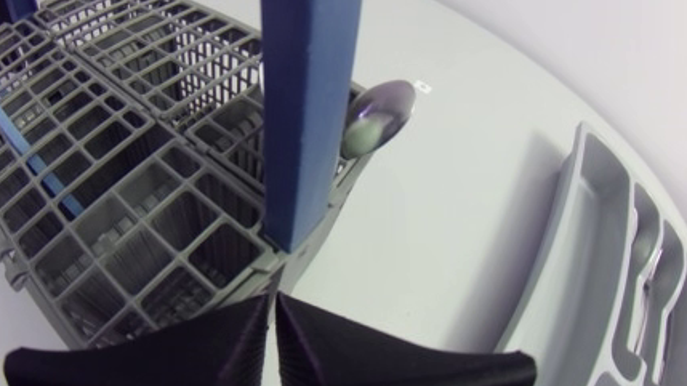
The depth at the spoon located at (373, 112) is 14.3 centimetres.
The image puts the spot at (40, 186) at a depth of 9.1 centimetres.
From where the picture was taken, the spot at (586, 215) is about 33.9 centimetres away.
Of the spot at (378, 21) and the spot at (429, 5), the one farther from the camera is the spot at (429, 5).
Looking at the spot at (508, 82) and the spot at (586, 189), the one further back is the spot at (508, 82).
